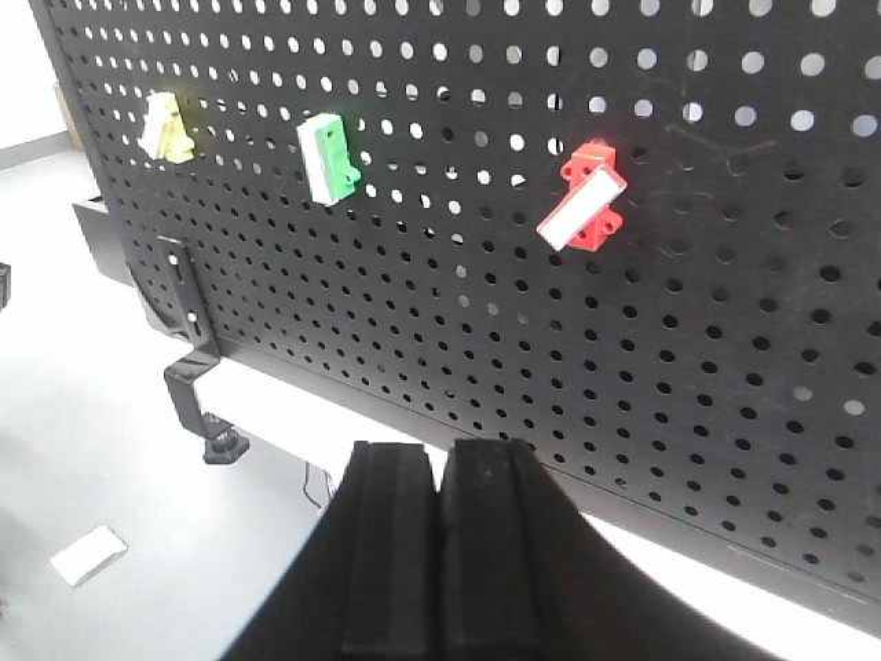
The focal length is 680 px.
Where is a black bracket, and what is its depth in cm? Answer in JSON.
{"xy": [225, 444], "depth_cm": 52.6}
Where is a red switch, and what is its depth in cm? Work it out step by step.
Location: (582, 221)
Edge pixels: (572, 245), (611, 148)
Apparent size = sqrt((611 - 572)^2 + (245 - 148)^2) = 105 px
Physical size: about 3.9 cm
Depth = focal length * physical size / apparent size = 680 * 3.9 / 105 = 25.3 cm
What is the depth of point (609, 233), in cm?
25.2
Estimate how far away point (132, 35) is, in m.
0.375
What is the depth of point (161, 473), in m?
1.624
